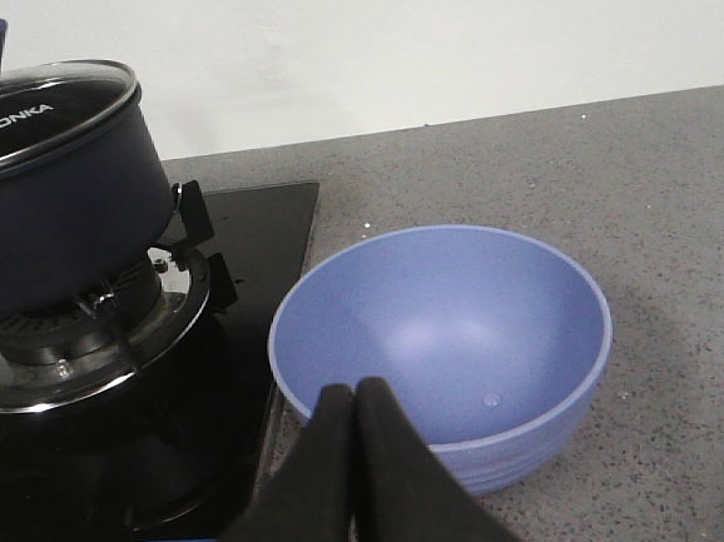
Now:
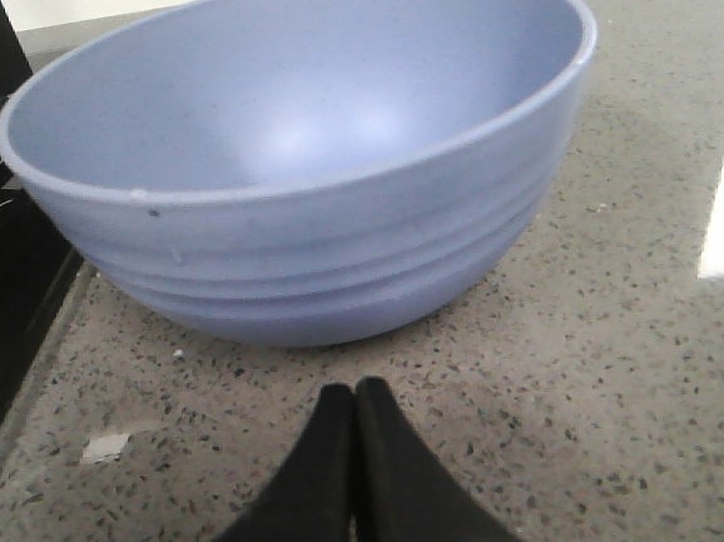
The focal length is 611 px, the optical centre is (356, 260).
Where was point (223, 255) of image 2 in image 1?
hidden
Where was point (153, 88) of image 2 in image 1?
[329, 298]
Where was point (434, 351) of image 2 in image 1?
[509, 499]
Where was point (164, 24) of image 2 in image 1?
[339, 260]
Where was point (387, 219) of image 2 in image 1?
[492, 459]
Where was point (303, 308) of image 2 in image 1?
hidden
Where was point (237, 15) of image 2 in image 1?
[381, 245]
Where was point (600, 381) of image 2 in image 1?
[611, 532]
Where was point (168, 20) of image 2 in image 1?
[341, 257]
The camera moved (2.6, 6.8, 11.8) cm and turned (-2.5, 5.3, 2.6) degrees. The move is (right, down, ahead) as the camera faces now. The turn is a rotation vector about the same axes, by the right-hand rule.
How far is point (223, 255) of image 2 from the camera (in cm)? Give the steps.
Same point in image 1: hidden, so can't triangulate
Depth by eye ≈ 11.7 cm
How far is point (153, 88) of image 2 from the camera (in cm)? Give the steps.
Same point in image 1: (329, 298)
Lens distortion: small
With the camera's turn undone = (329, 298) rotated by (2.5, -5.3, -2.6) degrees = (273, 274)
Shift in y = 274 - 88 = 186 px
Pixels from centre = 274 - 260 = 14 px
Depth = (focal length × move down - pixels from centre × move ahead) / shift = (611 × 6.8 - 14 × 11.8) / 186 = (4154.8 - 165.2) / 186 = 3989.6 / 186 = 21.4 cm
